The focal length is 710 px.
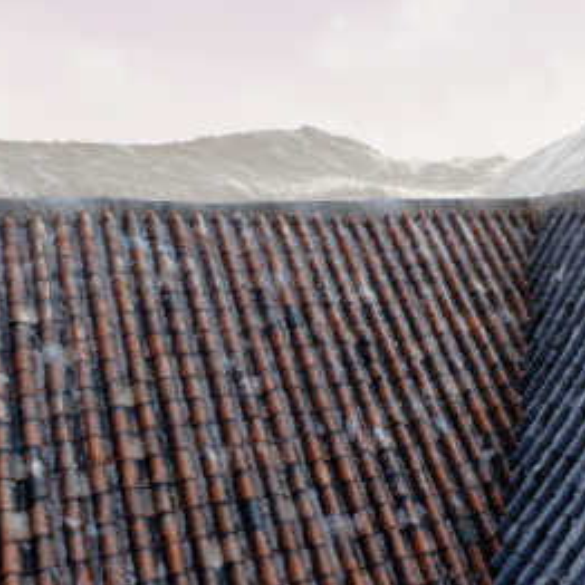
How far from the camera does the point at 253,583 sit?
4.53 metres

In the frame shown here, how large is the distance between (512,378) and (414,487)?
1573 millimetres

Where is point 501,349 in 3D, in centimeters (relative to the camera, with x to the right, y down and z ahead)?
(192, 52, 634)

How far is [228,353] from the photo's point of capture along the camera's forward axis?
19.1 feet

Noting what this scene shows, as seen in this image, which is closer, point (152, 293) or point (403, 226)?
point (152, 293)

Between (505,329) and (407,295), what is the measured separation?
98cm

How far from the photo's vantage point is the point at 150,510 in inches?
189

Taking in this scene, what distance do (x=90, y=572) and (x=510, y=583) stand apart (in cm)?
277

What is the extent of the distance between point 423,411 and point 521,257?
7.86 feet

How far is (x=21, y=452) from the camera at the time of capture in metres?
4.99

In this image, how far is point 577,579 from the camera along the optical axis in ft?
13.5

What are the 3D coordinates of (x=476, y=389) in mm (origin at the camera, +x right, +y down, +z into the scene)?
(1606, 843, 5995)

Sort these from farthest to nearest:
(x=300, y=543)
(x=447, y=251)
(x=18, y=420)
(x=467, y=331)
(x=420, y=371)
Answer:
1. (x=447, y=251)
2. (x=467, y=331)
3. (x=420, y=371)
4. (x=18, y=420)
5. (x=300, y=543)

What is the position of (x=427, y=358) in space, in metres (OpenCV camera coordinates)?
(1.19, 0.58, 6.14)

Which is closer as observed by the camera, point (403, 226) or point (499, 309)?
point (499, 309)

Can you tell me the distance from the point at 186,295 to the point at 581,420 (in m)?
3.35

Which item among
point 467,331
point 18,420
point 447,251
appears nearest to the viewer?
point 18,420

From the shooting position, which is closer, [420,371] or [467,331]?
[420,371]

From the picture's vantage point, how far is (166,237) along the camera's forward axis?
6.62 meters

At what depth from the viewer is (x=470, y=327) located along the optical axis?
21.3 feet

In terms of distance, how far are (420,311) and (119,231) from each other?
2.69 metres

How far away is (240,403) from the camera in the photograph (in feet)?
18.1

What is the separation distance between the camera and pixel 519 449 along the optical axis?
5.45 meters
